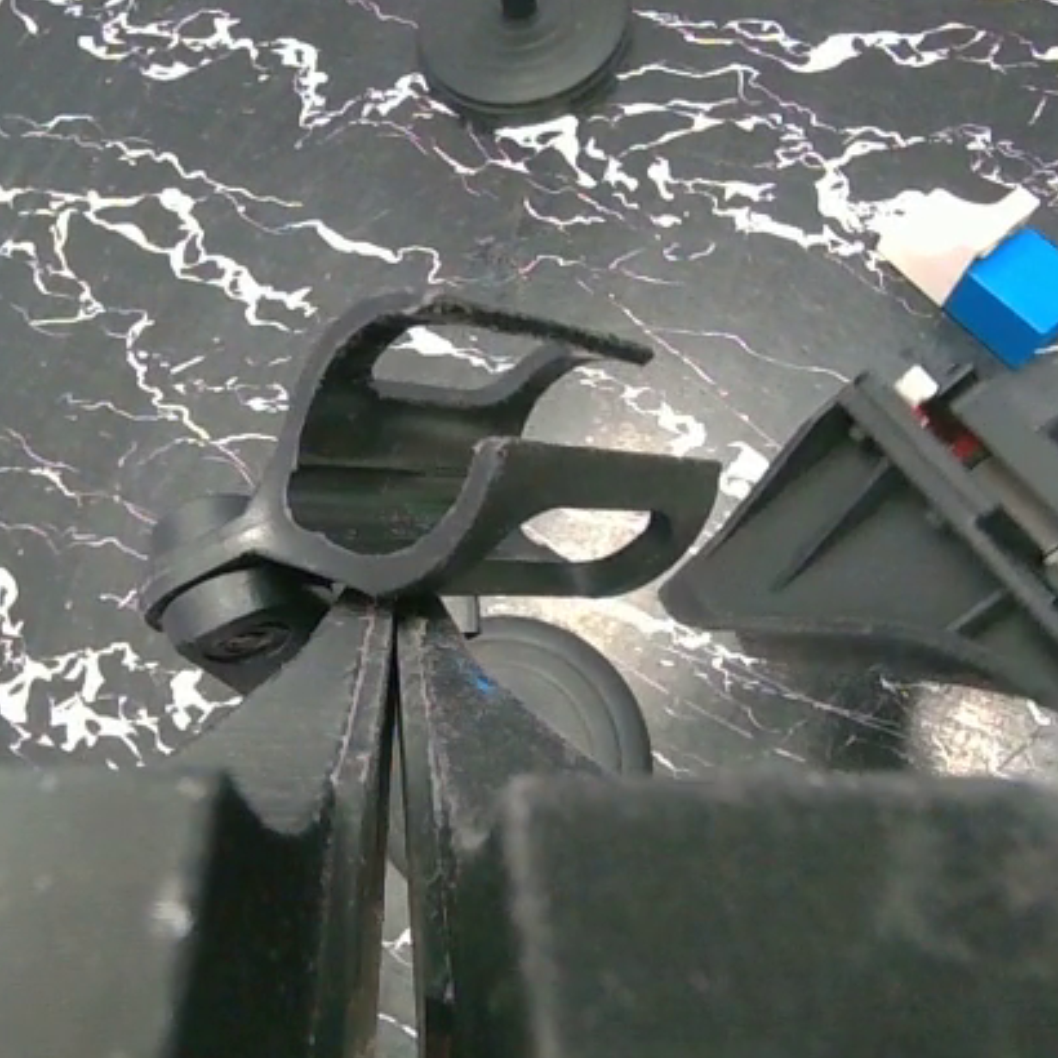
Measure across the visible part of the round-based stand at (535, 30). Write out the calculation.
Real size ≈ 10.6 cm
Endpoints: (421, 65), (625, 3)
Size in pixels = √((625 - 421)² + (65 - 3)²) = 213 px
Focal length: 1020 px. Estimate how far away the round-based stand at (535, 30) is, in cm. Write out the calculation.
Distance from the camera = focal length · real size / size in pixels = 1020 · 10.6 / 213 = 50.8 cm
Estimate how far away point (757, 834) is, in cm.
3.3
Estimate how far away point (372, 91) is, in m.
0.531
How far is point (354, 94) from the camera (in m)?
0.534
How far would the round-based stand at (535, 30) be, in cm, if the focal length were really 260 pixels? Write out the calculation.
Distance from the camera = focal length · real size / size in pixels = 260 · 10.6 / 213 = 12.9 cm
